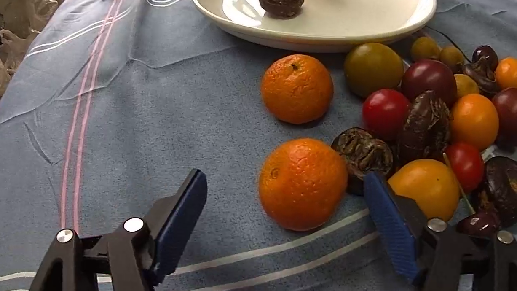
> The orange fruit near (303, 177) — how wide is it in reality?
1.5 in
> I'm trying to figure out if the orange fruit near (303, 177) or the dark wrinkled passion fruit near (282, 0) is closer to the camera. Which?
the orange fruit
